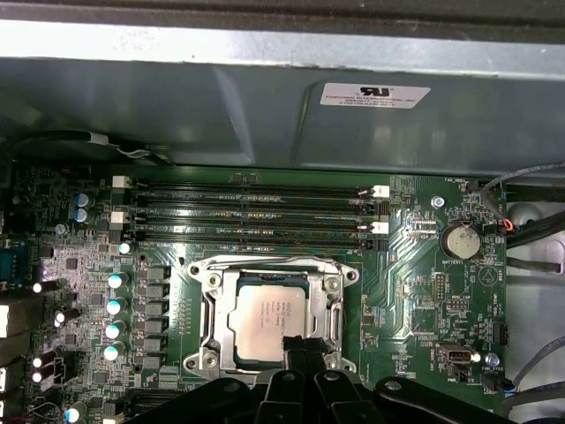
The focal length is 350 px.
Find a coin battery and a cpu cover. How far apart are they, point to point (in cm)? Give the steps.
Coin battery: pixel (458, 238), depth ≈ 20.7 cm
Cpu cover: pixel (333, 305), depth ≈ 20.4 cm
Offset in the image plane ≈ 8.5 cm
Depth offset = 20.7 - 20.4 = 0.3 cm
Total distance = √(offset in the image plane² + depth offset²) = √(8.5² + 0.3²) = 8.5 cm
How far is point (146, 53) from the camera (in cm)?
6.5
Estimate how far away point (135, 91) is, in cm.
11.5
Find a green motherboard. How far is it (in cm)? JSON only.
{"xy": [415, 291], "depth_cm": 21.1}
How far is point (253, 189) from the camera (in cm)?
21.1
